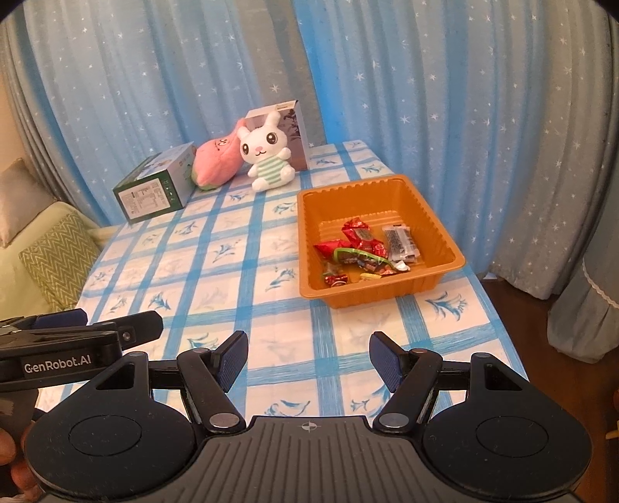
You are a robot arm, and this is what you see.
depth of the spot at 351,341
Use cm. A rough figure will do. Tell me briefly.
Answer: Looking through the camera, the spot at 351,341 is about 37 cm away.
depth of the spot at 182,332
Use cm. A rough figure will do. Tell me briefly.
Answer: The camera is separated from the spot at 182,332 by 43 cm.
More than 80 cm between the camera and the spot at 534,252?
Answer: Yep.
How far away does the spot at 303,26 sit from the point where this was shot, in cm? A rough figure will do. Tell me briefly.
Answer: The spot at 303,26 sits 67 cm from the camera.
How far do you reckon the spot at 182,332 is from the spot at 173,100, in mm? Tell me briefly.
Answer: Going straight from the spot at 182,332 to the spot at 173,100 covers 939 mm.
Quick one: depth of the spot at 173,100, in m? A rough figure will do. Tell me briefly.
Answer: The z-distance from the camera to the spot at 173,100 is 0.90 m.
